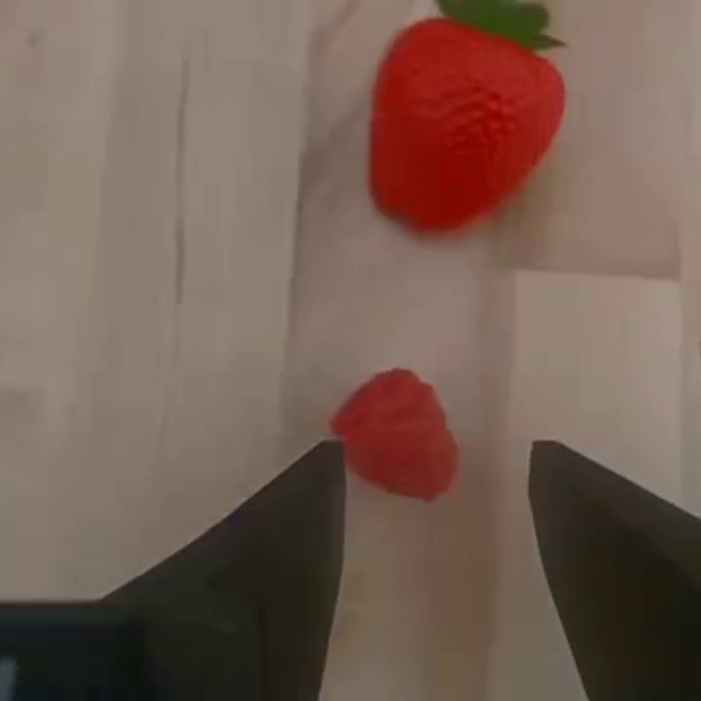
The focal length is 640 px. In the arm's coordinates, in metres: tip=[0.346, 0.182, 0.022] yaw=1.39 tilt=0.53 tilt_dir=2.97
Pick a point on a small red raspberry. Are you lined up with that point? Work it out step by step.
Small red raspberry: pixel (396, 431)
Going straight down, the gripper lands at: (440, 461)
Offset right in the image ~ -0.009 m
Offset up in the image ~ 0.006 m
Image right, in the arm's axes = (cos(yaw), sin(yaw)) = (cos(1.39), sin(1.39)) = (0.180, 0.984)
Image up, in the arm's axes = (-sin(yaw), cos(yaw)) = (-0.984, 0.180)
Move = offset right * image right + offset up * image up = -0.009 * (0.180, 0.984) + 0.006 * (-0.984, 0.180) = (-0.008, -0.008) m
New position = tip + move = (0.346, 0.182) + (-0.008, -0.008) = (0.338, 0.174) m
Length of the move = sqrt((-0.008)**2 + (-0.008)**2) = 0.011 m
Lined up (within 0.02 m)? 0.011 < 0.02, so yes
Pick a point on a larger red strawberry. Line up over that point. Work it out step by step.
Larger red strawberry: pixel (465, 116)
Going straight down, the gripper lands at: (440, 461)
Offset right in the image ~ 0.004 m
Offset up in the image ~ 0.067 m
Image right, in the arm's axes = (cos(yaw), sin(yaw)) = (cos(1.39), sin(1.39)) = (0.180, 0.984)
Image up, in the arm's axes = (-sin(yaw), cos(yaw)) = (-0.984, 0.180)
Move = offset right * image right + offset up * image up = 0.004 * (0.180, 0.984) + 0.067 * (-0.984, 0.180) = (-0.065, 0.016) m
New position = tip + move = (0.346, 0.182) + (-0.065, 0.016) = (0.281, 0.198) m
Length of the move = sqrt((-0.065)**2 + 0.016**2) = 0.067 m
Lined up before moving (within 0.02 m)? 0.067 >= 0.02, so no
